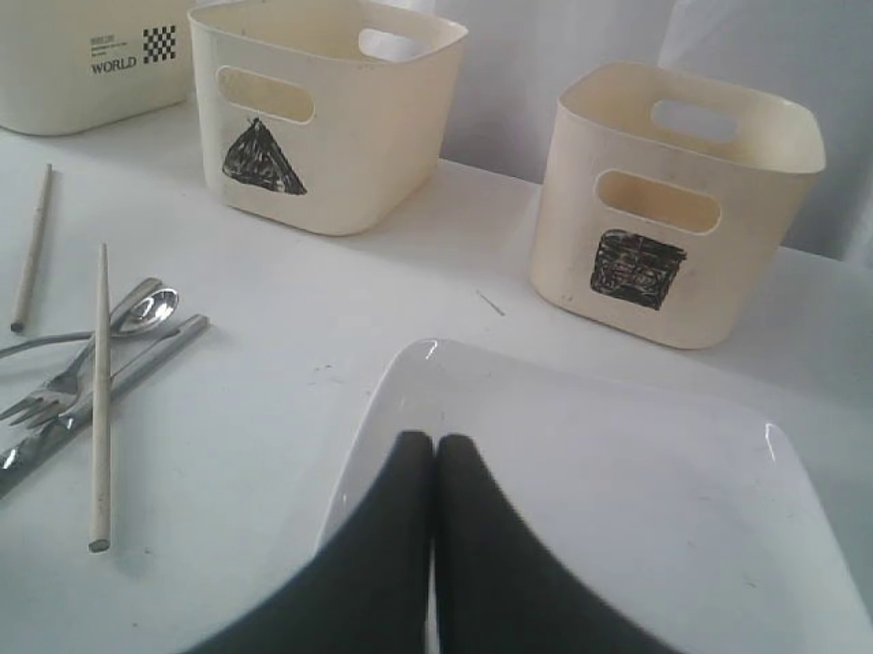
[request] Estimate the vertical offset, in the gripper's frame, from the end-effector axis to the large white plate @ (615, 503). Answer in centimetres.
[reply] down by 15 centimetres
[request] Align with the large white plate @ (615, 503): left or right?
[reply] right
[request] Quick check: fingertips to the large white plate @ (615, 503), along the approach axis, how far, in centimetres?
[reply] around 19 centimetres
